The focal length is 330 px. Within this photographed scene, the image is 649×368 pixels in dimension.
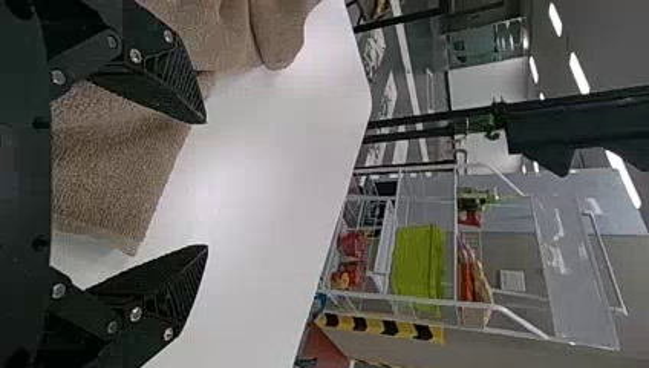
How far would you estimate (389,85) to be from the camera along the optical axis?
14.641 feet

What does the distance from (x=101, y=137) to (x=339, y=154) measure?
41.5cm

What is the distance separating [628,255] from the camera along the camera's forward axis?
5.837 feet

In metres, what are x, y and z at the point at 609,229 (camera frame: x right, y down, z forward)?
(1.641, 0.273, 1.927)

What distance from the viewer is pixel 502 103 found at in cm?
181.3

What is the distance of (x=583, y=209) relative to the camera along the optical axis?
210.5 centimetres

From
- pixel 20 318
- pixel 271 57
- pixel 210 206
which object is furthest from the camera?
pixel 271 57

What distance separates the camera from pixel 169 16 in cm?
24.3

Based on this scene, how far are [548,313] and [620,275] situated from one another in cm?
42.6

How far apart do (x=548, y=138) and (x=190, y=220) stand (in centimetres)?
192.5

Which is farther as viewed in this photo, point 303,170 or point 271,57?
point 303,170

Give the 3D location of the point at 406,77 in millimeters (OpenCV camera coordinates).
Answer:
(1260, -1724, 5446)

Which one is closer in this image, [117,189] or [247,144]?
[117,189]

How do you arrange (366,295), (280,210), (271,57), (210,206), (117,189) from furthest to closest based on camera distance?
(366,295) → (280,210) → (271,57) → (210,206) → (117,189)

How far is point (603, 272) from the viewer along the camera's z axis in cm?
168.9

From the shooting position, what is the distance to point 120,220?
20.2 centimetres

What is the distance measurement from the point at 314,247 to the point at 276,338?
0.443ft

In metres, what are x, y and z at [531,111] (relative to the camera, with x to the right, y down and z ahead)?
(1.063, -0.375, 1.733)

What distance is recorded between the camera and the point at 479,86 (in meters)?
8.416

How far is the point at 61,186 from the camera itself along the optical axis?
0.577 feet

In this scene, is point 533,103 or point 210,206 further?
point 533,103

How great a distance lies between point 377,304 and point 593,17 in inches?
223.95

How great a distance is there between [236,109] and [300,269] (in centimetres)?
22.0
